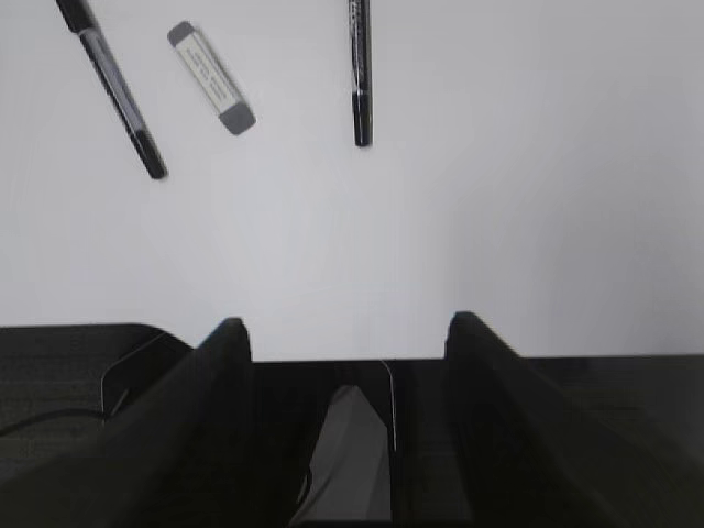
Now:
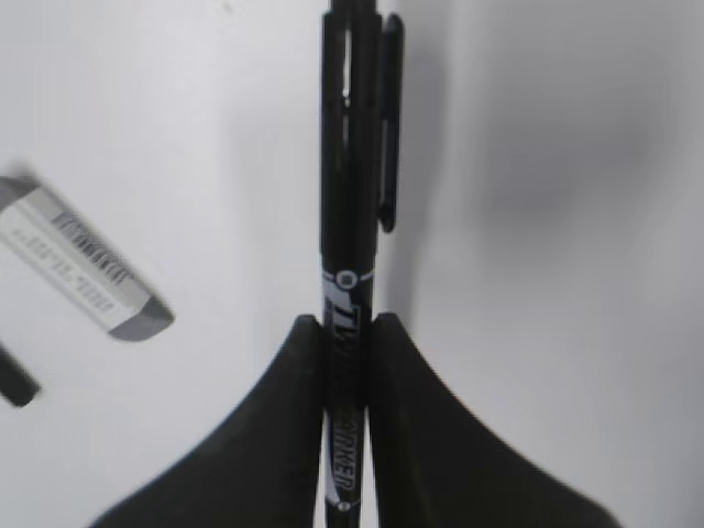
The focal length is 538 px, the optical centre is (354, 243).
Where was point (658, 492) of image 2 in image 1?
[576, 269]
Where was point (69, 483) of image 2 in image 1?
[168, 257]
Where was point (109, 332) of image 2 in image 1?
[220, 116]
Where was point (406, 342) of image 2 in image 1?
on the gripper
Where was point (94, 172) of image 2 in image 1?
[230, 27]
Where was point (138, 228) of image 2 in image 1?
[245, 60]
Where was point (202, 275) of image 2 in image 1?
[275, 90]
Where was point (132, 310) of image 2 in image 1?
[236, 100]
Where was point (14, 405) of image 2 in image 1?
[152, 177]
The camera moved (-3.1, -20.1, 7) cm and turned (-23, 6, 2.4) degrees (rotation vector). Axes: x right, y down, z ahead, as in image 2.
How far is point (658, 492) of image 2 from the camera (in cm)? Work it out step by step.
In image 1: (576, 269)
Lens distortion: small
Corrected for the turn = (576, 269) rotated by (23, -6, -2.4) degrees = (520, 39)
Disparity in y = 39 - 492 = -453 px
Pixels from centre = 39 - 243 = -204 px
Depth = (focal length * move down - pixels from centre * move ahead) / disparity = (538 * (-20.1) - (-204) * 7) / (-453) = (-10813.8 - (-1428)) / (-453) = -9385.8 / (-453) = 20.7 cm
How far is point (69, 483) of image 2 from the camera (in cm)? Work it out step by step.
In image 1: (168, 257)
Lens distortion: small
Corrected for the turn = (168, 257) rotated by (23, -6, -2.4) degrees = (81, 37)
Disparity in y = 37 - 483 = -446 px
Pixels from centre = 37 - 243 = -206 px
Depth = (focal length * move down - pixels from centre * move ahead) / disparity = (538 * (-20.1) - (-206) * 7) / (-446) = (-10813.8 - (-1442)) / (-446) = -9371.8 / (-446) = 21.0 cm
